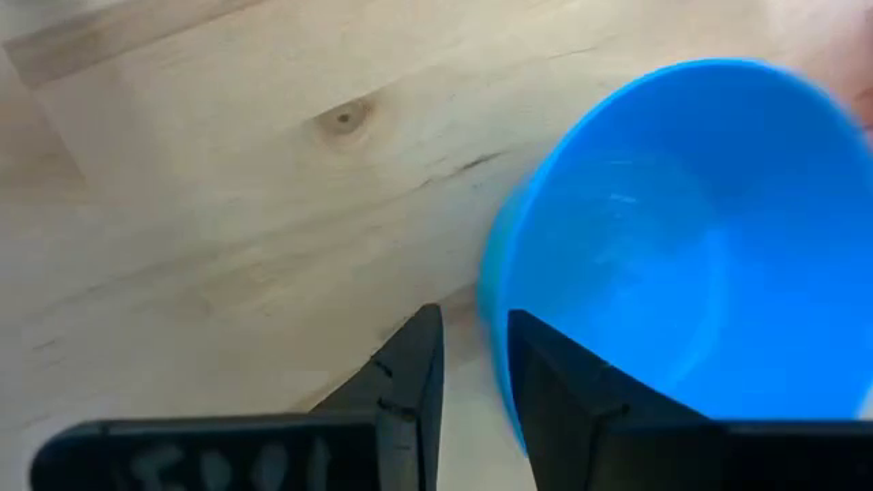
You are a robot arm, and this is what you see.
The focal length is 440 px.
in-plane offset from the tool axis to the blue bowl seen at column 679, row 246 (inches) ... 3 right and 0 up
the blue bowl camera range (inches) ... 6
